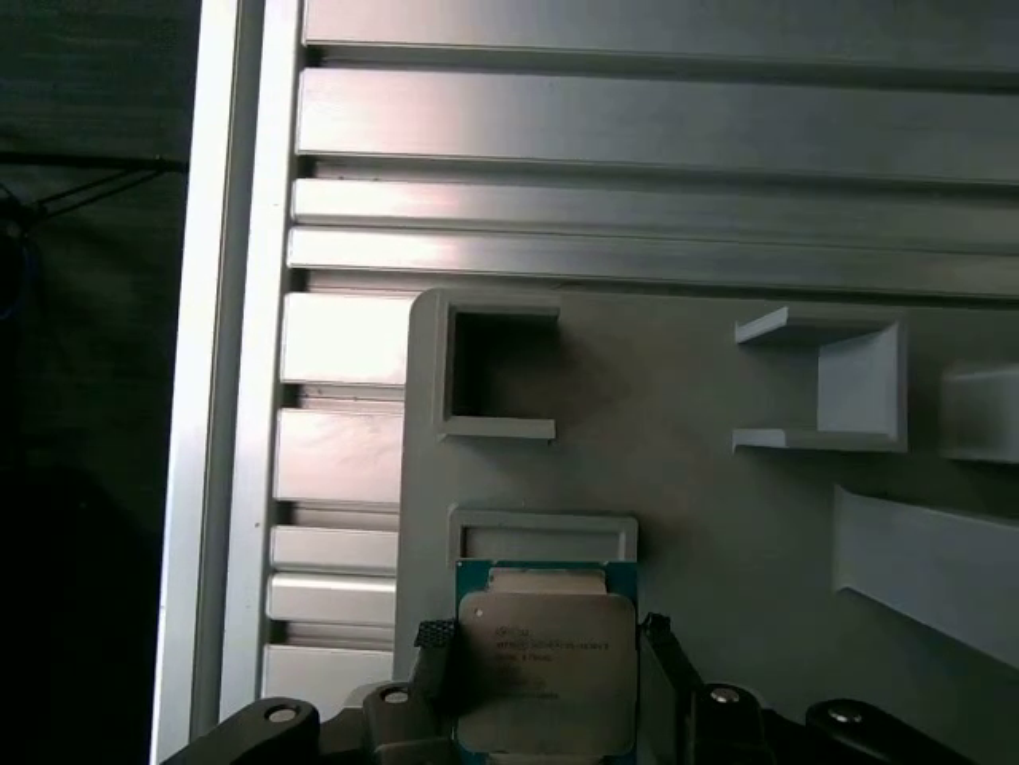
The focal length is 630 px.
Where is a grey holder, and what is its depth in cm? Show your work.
Pixel: (857, 346)
Opposite edges: (819, 306), (819, 448)
Apparent size = 448 - 306 = 142 px
True size ≈ 3.8 cm
Distance = focal length · true size / apparent size = 630 · 3.8 / 142 = 16.9 cm
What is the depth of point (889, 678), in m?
0.203
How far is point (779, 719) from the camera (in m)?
0.109
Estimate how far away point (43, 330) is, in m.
1.073
